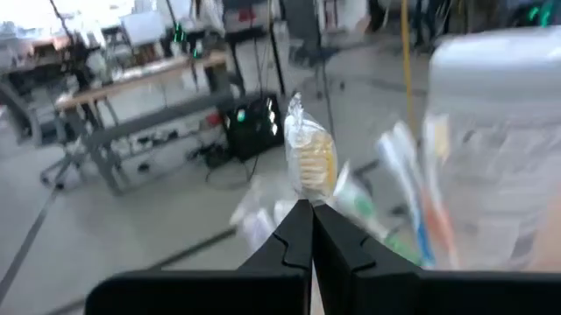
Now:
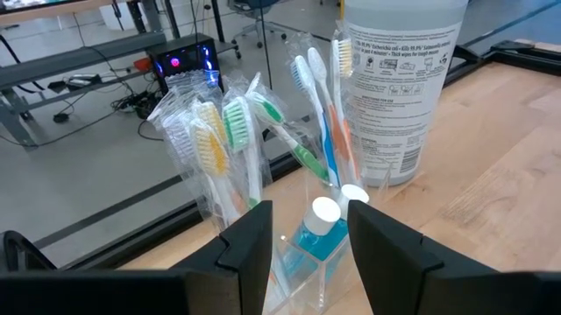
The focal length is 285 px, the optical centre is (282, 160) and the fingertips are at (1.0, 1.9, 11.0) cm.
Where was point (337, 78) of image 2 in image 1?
[432, 160]
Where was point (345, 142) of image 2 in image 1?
[444, 229]
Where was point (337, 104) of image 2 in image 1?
[432, 189]
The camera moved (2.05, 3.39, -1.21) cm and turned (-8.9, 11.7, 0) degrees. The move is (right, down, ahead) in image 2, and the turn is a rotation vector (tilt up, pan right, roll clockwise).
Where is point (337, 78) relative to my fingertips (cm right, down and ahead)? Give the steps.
Match in image 1: (432, 160)
Lens distortion: small
Without the rotation = (432, 160) rotated by (8.9, -11.7, 0) degrees = (365, 117)
Parallax in y = 117 - 78 = 39 px
Pixels from centre = 117 - 160 = -43 px
Depth = (focal length · move down - pixels from centre · move ahead) / parallax = (285 · 3.39 - (-43) · (-1.21)) / 39 = (966.15 - 52.03) / 39 = 914.12 / 39 = 23.4 cm
Right of the camera = (x - centre x) · depth / focal length = (337 - 282) · 23.4 / 285 = 4.5 cm
Down from the camera = (y - centre y) · depth / focal length = (78 - 160) · 23.4 / 285 = -6.7 cm
Offset = (right, down, depth) - fingertips = (4.5, -6.7, 23.4) - (1.0, 1.9, 11.0) = (3.5, -8.6, 12.4) cm
Between the fingers? no
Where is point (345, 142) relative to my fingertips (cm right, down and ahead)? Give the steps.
Match in image 1: (444, 229)
Lens distortion: small
Without the rotation = (444, 229) rotated by (8.9, -11.7, 0) degrees = (371, 180)
Parallax in y = 180 - 142 = 38 px
Pixels from centre = 180 - 160 = 20 px
Depth = (focal length · move down - pixels from centre · move ahead) / parallax = (285 · 3.39 - 20 · (-1.21)) / 38 = (966.15 - (-24.2)) / 38 = 990.35 / 38 = 26.1 cm
Right of the camera = (x - centre x) · depth / focal length = (345 - 282) · 26.1 / 285 = 5.8 cm
Down from the camera = (y - centre y) · depth / focal length = (142 - 160) · 26.1 / 285 = -1.6 cm
Offset = (right, down, depth) - fingertips = (5.8, -1.6, 26.1) - (1.0, 1.9, 11.0) = (4.8, -3.5, 15.1) cm
Between the fingers? no
